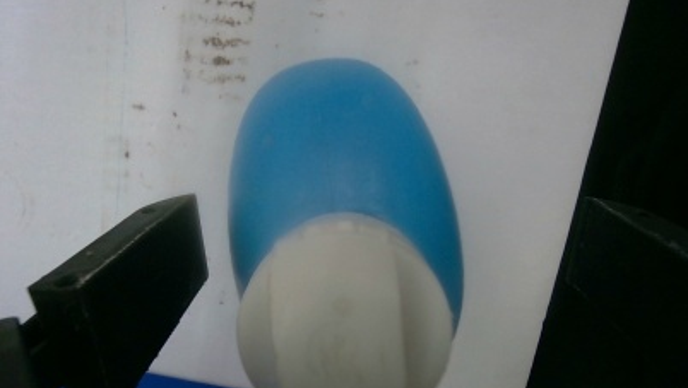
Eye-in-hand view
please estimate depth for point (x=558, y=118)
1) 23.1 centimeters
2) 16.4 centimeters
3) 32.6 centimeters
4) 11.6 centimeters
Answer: 1)
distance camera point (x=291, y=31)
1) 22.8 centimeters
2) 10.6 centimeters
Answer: 1)
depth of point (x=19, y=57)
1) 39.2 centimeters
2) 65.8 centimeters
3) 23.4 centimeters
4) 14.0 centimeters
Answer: 3)
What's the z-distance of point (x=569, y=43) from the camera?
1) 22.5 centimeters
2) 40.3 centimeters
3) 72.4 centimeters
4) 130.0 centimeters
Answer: 1)
